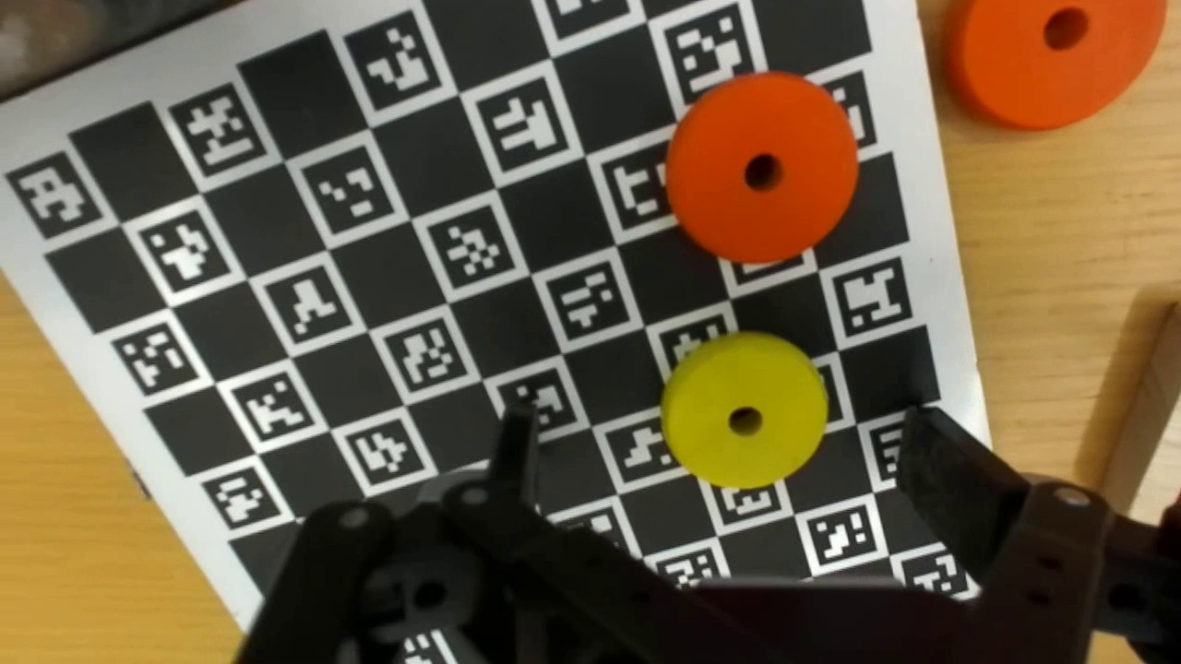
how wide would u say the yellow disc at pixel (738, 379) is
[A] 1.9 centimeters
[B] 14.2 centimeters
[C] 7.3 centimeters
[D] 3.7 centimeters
[D] 3.7 centimeters
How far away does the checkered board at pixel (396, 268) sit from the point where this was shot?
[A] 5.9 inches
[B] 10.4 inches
[A] 5.9 inches
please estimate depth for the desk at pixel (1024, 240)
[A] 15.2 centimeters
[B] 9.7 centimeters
[A] 15.2 centimeters
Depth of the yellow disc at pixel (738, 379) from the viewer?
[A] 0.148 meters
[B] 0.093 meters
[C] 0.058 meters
[A] 0.148 meters
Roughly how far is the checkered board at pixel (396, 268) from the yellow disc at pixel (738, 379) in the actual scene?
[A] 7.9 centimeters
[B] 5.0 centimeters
[A] 7.9 centimeters
